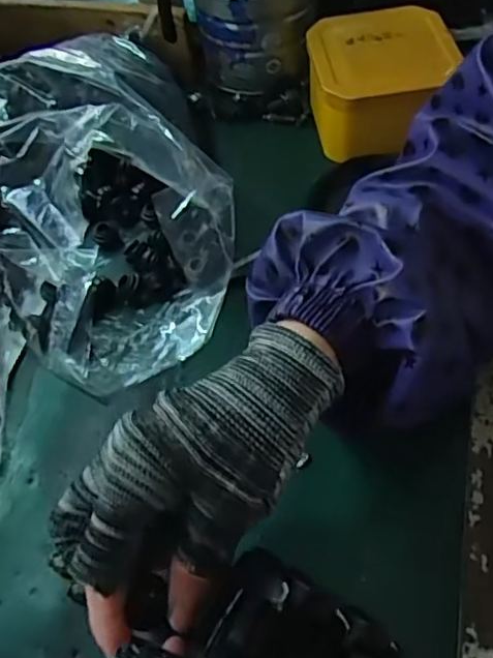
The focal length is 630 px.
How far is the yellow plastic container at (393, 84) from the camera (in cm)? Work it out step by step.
Opposite edges: (308, 56), (463, 56)
Actual size ≈ 11.5 cm
Apparent size = 463 − 308 = 155 px
Distance = focal length × actual size / apparent size = 630 × 11.5 / 155 = 46.7 cm
